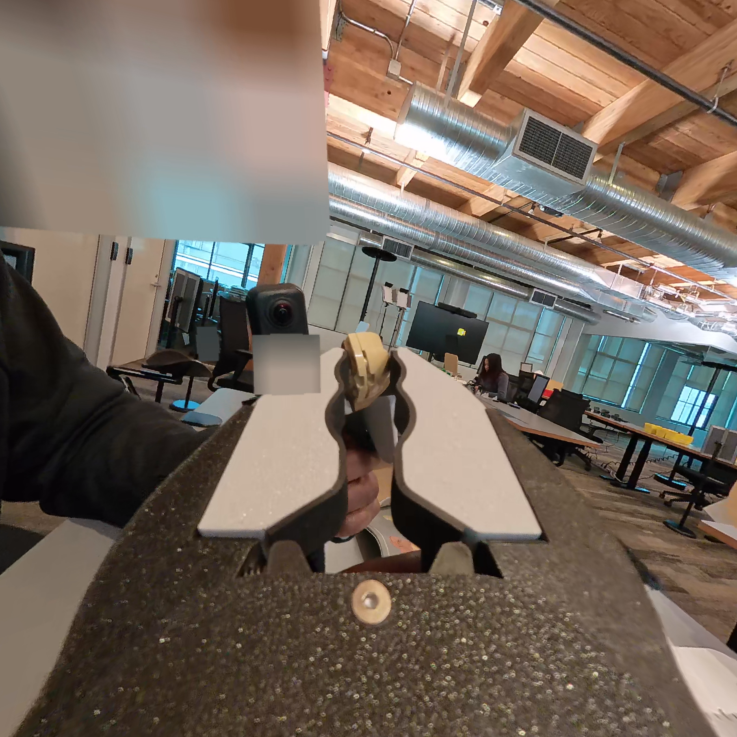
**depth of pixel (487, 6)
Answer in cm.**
231.5

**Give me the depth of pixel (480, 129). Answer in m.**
2.506

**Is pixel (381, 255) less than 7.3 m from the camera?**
Yes.

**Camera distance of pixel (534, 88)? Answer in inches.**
114.0

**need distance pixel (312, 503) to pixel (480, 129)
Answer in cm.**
315.8

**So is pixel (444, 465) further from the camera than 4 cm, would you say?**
Yes.

